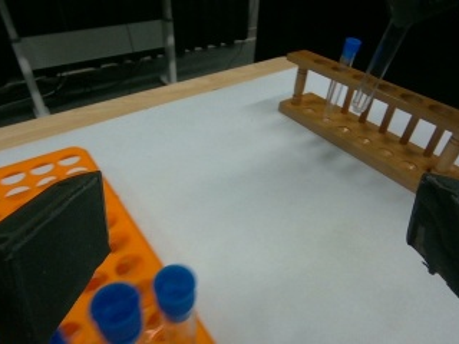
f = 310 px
For the wooden stand near column 385, row 149 to end up horizontally centred in the image, which way sideways does it need to move? Answer: Left.
From the camera's view, to reach the wooden stand near column 385, row 149, which way must the blue cap near column 174, row 280 travel horizontally? Answer: Right.
would the blue cap near column 174, row 280 travel farther from the camera or closer to it on its way to the wooden stand near column 385, row 149? Answer: Farther.
In image coordinates, must the wooden stand near column 385, row 149 move up or down to reach the blue cap near column 174, row 280? Answer: Down.
